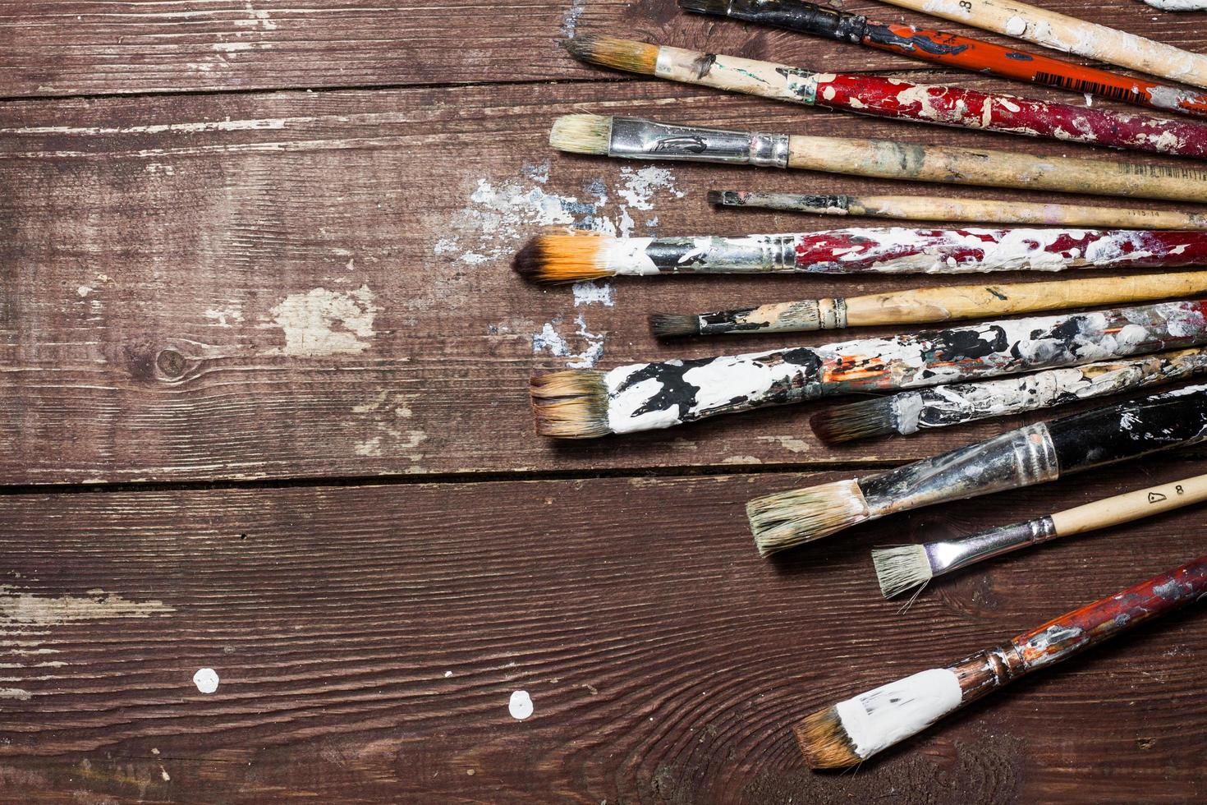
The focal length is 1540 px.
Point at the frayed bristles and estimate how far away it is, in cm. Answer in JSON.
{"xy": [805, 514], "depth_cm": 38.3}
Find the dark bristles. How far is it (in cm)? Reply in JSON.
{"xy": [613, 52], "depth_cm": 40.2}
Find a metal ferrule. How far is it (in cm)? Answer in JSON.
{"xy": [966, 471], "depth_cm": 38.6}
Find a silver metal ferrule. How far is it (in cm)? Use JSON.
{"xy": [695, 144], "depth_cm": 39.7}
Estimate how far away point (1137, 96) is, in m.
0.400
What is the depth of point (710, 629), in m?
0.395
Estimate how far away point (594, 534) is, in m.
0.400
